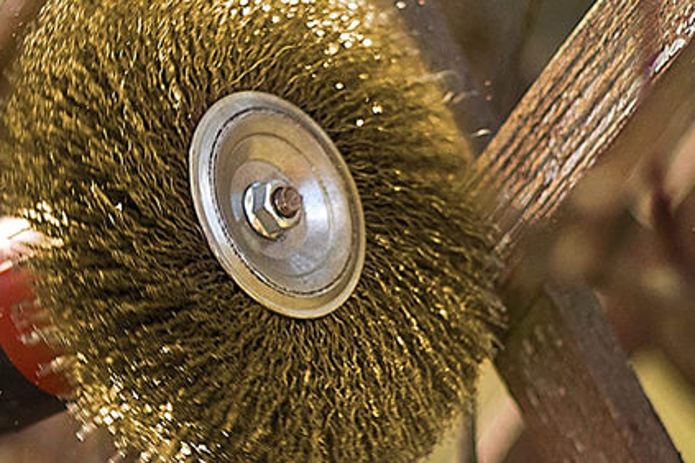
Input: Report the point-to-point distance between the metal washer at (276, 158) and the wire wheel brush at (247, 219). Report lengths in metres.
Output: 0.015
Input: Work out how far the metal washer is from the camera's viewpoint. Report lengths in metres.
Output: 0.424
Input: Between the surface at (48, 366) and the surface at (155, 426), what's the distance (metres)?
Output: 0.025
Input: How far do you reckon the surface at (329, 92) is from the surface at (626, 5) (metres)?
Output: 0.053
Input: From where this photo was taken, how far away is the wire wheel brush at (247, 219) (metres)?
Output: 0.415
